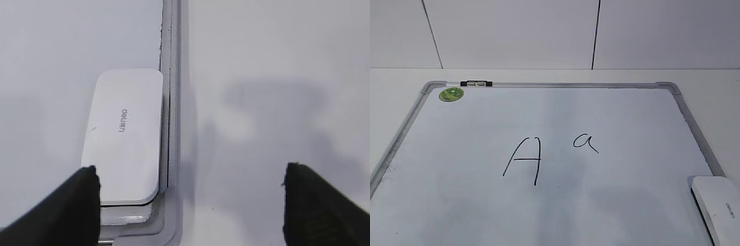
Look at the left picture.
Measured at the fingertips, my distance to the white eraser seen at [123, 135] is 195 mm.
